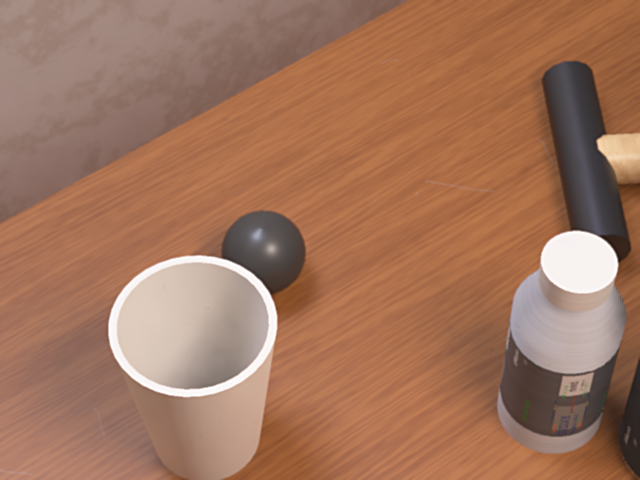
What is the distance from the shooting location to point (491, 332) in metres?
0.764

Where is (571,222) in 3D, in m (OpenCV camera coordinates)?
(0.120, -0.008, 0.782)

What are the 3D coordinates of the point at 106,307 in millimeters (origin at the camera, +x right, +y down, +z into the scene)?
(-101, 32, 774)

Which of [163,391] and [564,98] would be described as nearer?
[163,391]

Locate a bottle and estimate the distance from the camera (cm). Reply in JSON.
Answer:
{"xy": [562, 346], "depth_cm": 66.0}

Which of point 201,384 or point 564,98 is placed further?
point 564,98

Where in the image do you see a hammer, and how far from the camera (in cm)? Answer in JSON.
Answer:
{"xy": [589, 155], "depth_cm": 79.2}

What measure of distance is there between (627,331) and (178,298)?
21.6 cm

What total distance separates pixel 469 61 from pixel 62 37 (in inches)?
15.43

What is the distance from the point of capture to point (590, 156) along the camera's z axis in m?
0.792

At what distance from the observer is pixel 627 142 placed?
0.798 meters

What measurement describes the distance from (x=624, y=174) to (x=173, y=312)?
242 millimetres

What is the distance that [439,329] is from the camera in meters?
0.765

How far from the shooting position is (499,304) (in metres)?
0.773

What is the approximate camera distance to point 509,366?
698 mm

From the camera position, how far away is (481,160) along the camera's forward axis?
82.5cm

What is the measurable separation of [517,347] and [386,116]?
202 mm

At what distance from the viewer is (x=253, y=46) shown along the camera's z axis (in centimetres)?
129.8

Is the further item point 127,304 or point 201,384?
point 201,384
